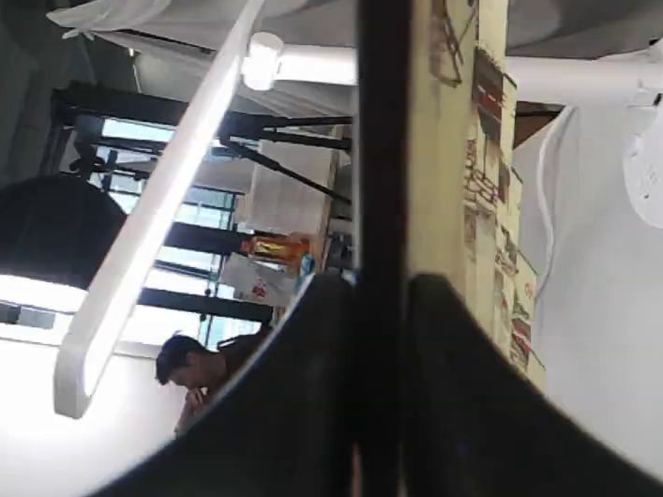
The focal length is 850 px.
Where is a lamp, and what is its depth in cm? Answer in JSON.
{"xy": [39, 234], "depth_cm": 356.8}
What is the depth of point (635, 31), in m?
2.25
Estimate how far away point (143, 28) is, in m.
2.54
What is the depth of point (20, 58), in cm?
583.2
